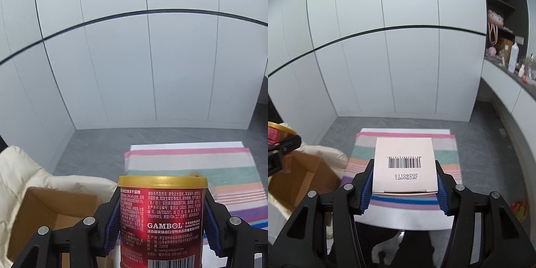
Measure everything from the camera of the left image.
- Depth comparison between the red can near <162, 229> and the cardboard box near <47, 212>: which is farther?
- The more distant is the cardboard box.
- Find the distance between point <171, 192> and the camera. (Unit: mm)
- I'd say 75 millimetres.
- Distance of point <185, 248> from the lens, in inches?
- It's roughly 2.7 inches from the lens.
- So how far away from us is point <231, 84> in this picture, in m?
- Approximately 1.078 metres.
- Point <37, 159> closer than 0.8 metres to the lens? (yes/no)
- no
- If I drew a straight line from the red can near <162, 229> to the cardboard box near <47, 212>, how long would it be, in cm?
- Best guess: 65.9 centimetres.
